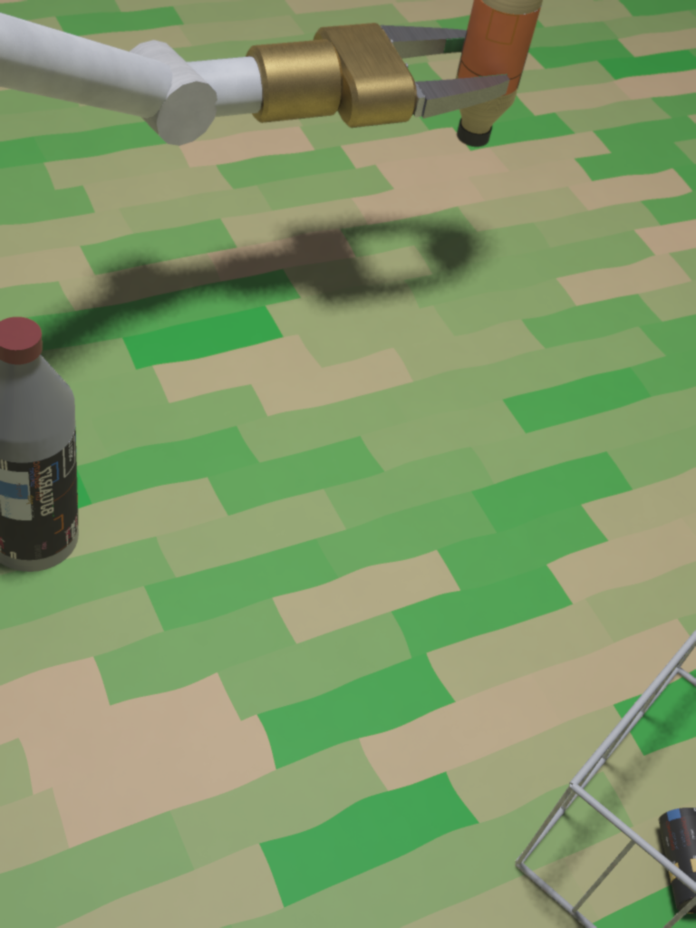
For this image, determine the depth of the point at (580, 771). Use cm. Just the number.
70.4

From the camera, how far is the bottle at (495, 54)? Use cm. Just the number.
95.8

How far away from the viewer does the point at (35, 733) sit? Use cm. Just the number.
80.1

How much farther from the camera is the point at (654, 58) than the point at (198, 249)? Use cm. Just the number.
37.7

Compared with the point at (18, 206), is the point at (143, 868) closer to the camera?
yes

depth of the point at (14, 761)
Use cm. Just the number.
78.6

